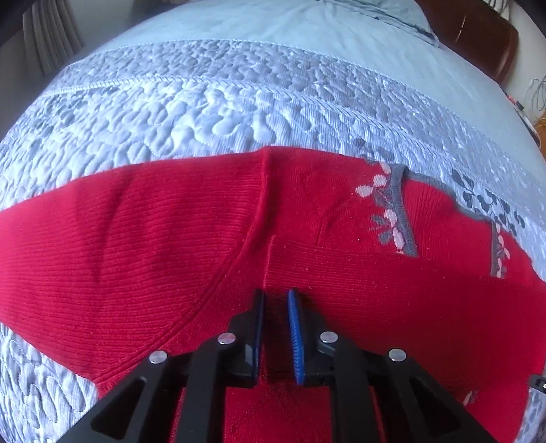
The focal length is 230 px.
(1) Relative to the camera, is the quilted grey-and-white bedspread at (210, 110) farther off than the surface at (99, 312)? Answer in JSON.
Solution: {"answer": true}
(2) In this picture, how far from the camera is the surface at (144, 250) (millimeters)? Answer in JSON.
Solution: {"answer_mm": 114}
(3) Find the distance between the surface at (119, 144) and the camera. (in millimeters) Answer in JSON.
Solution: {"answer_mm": 154}
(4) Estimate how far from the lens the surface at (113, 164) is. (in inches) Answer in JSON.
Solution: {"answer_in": 5.7}
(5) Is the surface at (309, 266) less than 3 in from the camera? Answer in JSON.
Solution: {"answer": false}
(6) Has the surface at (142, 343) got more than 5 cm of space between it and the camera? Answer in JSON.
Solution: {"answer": true}
